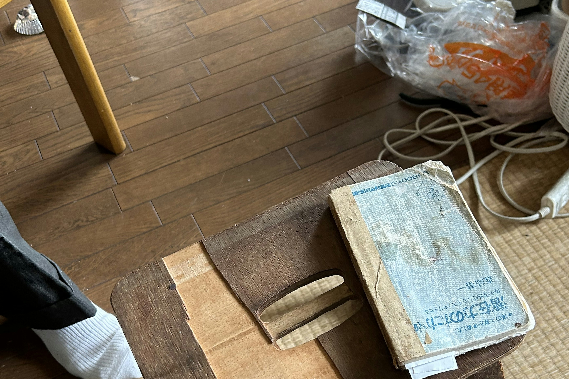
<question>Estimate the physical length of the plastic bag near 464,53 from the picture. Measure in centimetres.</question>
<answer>26.5 cm.</answer>
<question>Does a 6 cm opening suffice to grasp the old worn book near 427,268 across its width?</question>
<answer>No.</answer>
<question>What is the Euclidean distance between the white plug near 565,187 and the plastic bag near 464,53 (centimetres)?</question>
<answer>22.3 cm.</answer>
